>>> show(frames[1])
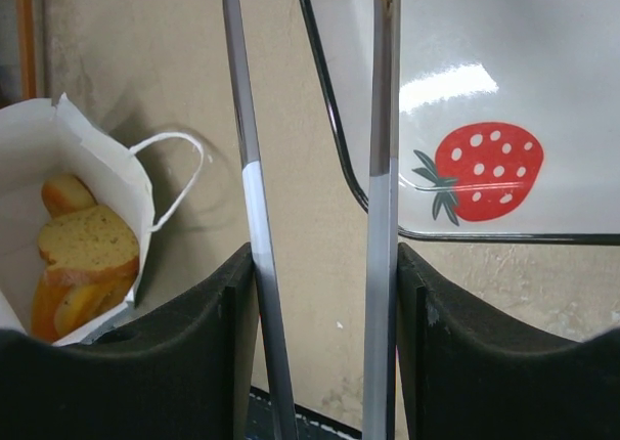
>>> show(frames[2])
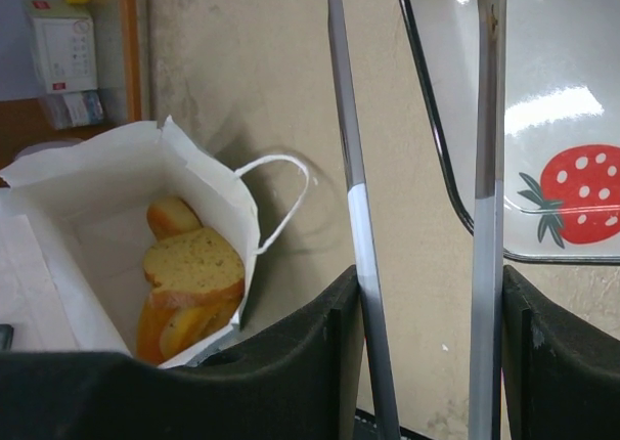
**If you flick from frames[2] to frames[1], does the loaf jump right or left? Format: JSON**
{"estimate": "left"}

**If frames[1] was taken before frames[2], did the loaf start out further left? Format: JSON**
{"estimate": "yes"}

